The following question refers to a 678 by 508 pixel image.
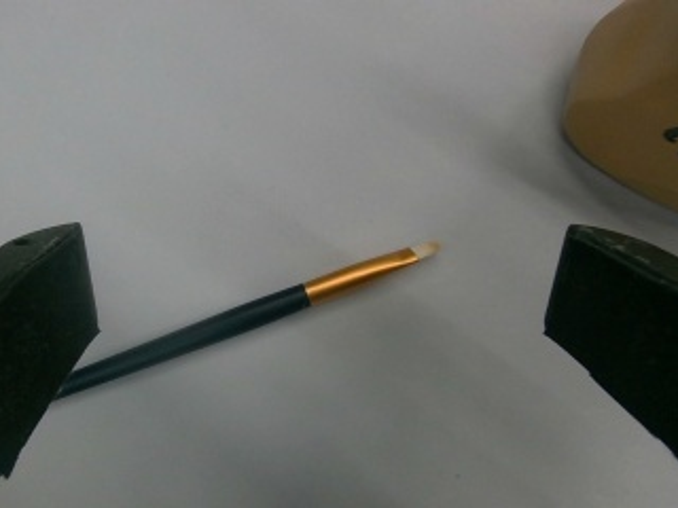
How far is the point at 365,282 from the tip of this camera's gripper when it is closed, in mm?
30

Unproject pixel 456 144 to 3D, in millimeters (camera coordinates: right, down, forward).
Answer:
(38, -36, 157)

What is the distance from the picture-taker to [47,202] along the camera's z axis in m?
0.14

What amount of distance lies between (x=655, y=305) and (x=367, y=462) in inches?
3.52

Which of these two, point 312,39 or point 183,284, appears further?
point 312,39

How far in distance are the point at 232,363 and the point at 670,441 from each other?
10.4cm

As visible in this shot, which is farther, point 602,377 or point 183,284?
point 183,284

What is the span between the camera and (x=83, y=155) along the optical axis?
14.7 cm

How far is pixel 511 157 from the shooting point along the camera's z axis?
0.515 ft

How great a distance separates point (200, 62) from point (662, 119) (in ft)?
0.46

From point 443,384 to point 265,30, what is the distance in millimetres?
133

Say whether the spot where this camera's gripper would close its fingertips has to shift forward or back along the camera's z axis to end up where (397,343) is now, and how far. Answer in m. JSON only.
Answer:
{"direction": "forward", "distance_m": 0.029}

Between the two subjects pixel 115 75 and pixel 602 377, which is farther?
pixel 115 75

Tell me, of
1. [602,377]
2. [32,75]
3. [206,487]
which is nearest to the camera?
[602,377]

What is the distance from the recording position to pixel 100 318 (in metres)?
0.14

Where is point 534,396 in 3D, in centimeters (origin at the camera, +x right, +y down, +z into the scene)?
(5.7, 4.2, 14.1)

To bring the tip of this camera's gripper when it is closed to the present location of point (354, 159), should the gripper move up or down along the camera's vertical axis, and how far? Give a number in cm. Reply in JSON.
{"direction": "up", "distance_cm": 3.8}

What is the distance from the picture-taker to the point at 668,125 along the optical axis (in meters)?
0.13

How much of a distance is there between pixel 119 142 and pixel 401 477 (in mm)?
138

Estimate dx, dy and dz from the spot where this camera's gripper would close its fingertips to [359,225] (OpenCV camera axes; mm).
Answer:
(8, -16, 36)

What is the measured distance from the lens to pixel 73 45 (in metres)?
0.16

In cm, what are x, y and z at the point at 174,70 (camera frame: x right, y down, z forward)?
(-5.8, -6.4, 15.6)

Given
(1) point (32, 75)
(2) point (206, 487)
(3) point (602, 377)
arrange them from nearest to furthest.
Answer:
(3) point (602, 377), (2) point (206, 487), (1) point (32, 75)

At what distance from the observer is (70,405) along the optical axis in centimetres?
13.1

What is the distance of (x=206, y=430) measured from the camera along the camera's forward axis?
0.434ft

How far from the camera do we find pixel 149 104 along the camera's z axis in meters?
0.15

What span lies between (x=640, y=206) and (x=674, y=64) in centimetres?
5.2
